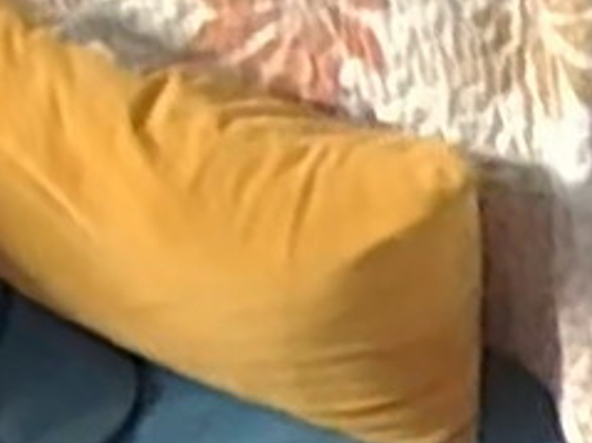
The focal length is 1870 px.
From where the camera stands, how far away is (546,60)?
4.148 feet

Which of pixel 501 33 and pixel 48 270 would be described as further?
pixel 48 270

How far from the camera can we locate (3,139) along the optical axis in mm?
1461

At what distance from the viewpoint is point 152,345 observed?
4.894 ft

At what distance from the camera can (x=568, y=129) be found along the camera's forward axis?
1269 mm

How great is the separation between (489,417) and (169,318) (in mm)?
263

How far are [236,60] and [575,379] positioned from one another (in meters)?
0.37

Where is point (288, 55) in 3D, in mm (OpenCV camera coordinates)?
(-6, -127, 1438)

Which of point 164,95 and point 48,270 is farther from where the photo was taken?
point 48,270

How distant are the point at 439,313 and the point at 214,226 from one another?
17.3 cm

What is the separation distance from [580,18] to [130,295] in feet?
1.48

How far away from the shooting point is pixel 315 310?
135.9cm

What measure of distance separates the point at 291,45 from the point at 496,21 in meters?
0.20

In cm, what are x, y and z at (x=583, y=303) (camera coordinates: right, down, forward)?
(19.9, 5.7, 129.4)

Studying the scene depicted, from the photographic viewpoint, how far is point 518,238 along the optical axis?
54.10 inches

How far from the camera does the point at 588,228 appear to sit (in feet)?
4.17

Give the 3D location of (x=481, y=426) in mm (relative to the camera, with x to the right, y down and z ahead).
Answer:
(145, 161, 1464)

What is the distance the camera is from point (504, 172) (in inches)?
53.48

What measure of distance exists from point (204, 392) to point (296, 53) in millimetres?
285

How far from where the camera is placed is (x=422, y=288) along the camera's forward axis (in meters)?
1.32
